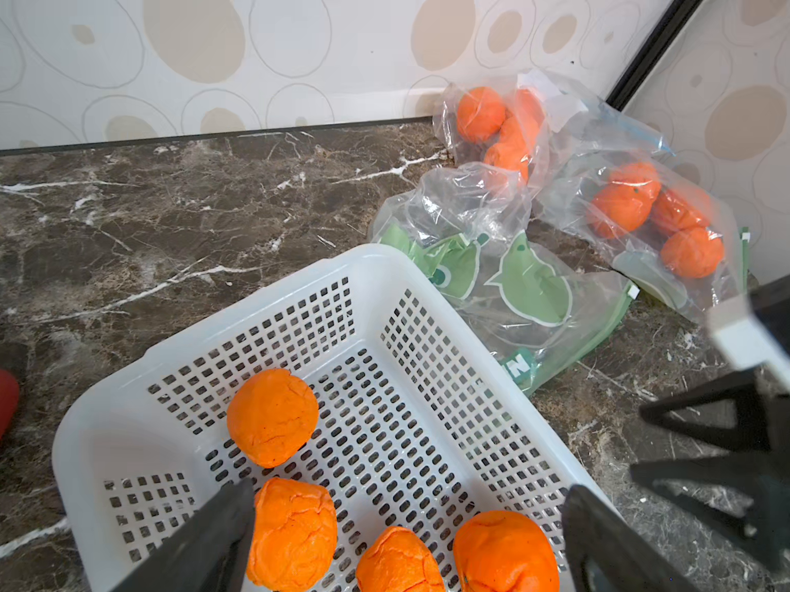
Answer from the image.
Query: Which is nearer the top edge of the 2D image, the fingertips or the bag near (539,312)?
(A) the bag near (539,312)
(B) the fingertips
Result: A
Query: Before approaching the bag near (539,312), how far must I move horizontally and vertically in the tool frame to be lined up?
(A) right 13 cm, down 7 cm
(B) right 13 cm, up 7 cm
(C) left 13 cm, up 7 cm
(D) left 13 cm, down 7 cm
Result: A
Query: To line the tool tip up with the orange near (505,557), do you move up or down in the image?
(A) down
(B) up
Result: A
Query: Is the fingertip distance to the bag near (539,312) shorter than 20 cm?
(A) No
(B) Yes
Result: A
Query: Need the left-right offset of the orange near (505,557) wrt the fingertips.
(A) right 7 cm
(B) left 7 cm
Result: A
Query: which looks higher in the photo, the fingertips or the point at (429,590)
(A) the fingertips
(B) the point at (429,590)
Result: A
